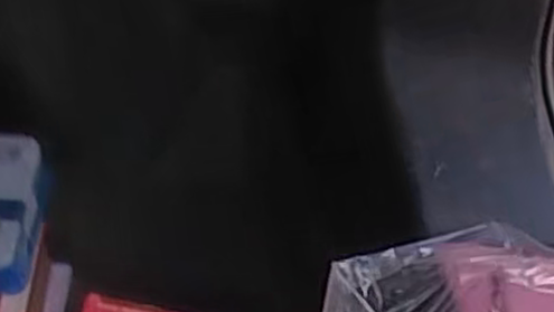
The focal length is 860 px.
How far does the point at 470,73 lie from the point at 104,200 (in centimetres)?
36.8

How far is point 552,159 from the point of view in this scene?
0.639m

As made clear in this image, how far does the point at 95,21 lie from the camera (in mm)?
807

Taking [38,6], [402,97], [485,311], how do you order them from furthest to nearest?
[38,6] > [402,97] > [485,311]

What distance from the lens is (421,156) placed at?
64.2 cm

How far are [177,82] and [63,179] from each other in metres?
0.150

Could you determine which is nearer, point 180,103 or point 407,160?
point 407,160

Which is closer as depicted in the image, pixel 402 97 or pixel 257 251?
pixel 402 97

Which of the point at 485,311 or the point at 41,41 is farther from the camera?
the point at 41,41

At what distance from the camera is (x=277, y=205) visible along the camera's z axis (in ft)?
2.939

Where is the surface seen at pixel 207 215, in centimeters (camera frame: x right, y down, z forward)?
(-6.9, 5.9, 85.5)

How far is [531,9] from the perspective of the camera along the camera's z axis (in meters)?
0.920

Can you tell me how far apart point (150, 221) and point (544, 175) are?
375mm

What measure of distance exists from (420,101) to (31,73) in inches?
13.76

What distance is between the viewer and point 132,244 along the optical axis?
2.695 ft

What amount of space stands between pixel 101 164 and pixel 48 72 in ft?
0.345

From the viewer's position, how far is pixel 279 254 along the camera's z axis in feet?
2.839

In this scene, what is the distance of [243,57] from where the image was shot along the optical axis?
2.887 feet

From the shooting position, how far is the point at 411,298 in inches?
11.02

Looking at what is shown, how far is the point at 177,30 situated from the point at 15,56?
0.167 meters

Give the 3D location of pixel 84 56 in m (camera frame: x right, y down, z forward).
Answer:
(-0.181, -0.094, 0.806)

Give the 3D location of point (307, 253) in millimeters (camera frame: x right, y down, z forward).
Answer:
(30, 98, 872)

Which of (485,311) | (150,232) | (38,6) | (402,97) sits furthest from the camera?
(150,232)
